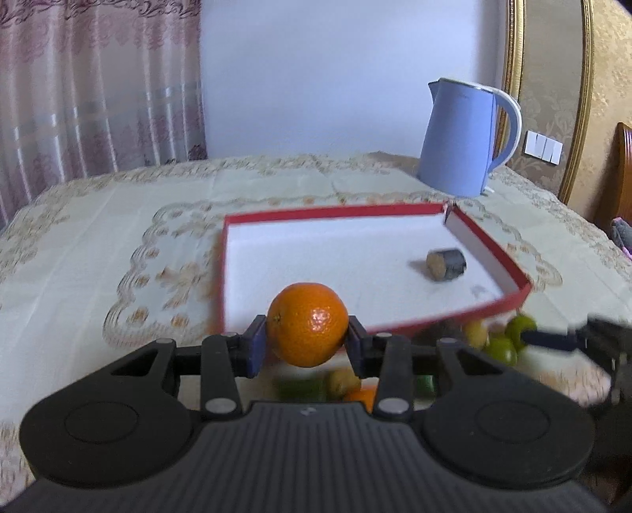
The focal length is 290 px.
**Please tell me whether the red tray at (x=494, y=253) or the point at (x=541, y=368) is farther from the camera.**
That's the red tray at (x=494, y=253).

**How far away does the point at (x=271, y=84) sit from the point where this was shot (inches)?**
About 41.8 inches from the camera.

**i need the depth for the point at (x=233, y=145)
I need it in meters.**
1.244 meters from the camera.

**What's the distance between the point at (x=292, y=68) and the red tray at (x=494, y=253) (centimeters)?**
Around 104.6 centimeters, point to point.

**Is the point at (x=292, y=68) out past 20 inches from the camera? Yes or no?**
yes

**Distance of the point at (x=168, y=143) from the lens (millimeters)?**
Roughly 1094 millimeters.

